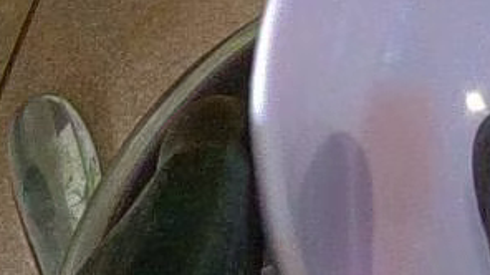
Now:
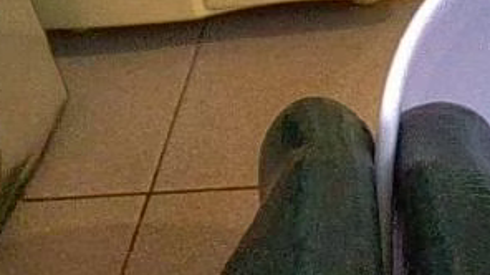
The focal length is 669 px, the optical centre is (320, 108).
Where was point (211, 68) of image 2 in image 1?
out of view
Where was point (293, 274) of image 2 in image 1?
on the gripper
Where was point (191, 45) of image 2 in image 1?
out of view
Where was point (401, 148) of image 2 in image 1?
on the gripper
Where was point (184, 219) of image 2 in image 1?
out of view
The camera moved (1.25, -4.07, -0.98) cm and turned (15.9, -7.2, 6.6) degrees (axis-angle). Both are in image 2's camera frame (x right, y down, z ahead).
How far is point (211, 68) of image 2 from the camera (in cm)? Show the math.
Match in image 1: out of view, so can't triangulate
Estimated depth ≈ 31.8 cm
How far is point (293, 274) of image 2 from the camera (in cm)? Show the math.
Match in image 1: it moves with the camera, so can't triangulate
Estimated depth ≈ 6.2 cm
